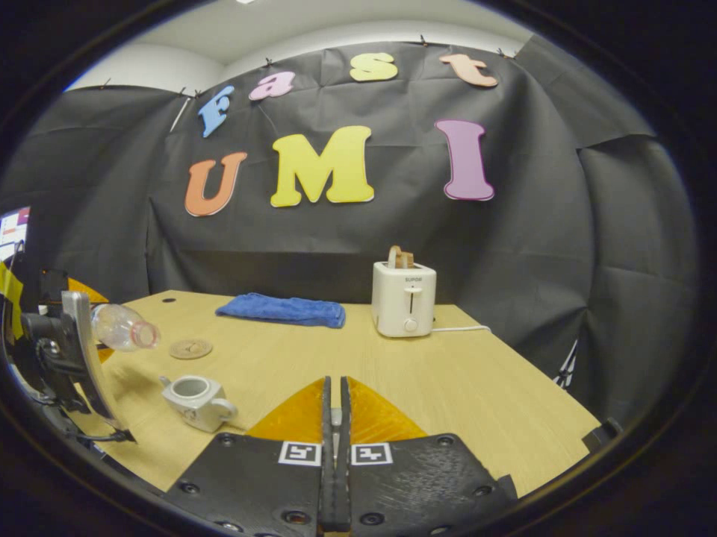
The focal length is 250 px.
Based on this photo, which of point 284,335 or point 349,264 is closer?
point 284,335

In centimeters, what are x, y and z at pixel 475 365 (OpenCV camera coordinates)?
(21.4, 19.3, 35.7)

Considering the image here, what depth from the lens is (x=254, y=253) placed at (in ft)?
2.533

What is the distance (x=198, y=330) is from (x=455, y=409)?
0.561 meters

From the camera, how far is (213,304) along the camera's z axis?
68.0 centimetres

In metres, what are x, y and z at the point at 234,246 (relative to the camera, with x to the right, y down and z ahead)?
(-0.453, -0.095, 0.783)

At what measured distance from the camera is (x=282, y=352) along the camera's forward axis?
41.3 cm

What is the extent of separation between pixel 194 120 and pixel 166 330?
1223mm

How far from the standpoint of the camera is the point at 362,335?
20.66 inches

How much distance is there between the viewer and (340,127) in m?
0.688

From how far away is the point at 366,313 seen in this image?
0.677 meters

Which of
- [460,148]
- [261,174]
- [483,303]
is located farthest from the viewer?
[261,174]

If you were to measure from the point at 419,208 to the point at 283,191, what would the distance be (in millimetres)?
457

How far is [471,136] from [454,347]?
2.190ft

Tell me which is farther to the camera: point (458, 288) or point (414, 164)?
point (458, 288)

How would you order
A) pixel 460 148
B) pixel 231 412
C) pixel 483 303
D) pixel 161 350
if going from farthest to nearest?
pixel 483 303
pixel 460 148
pixel 161 350
pixel 231 412

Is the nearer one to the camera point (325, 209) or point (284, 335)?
point (284, 335)

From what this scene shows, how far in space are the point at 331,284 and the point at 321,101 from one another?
31.53 inches

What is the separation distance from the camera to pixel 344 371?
0.360 m

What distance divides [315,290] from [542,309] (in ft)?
2.469

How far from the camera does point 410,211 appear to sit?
2.182 ft

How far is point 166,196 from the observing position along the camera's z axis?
80.4 centimetres

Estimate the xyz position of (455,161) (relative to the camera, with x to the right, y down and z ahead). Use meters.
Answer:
(0.289, -0.356, 0.592)
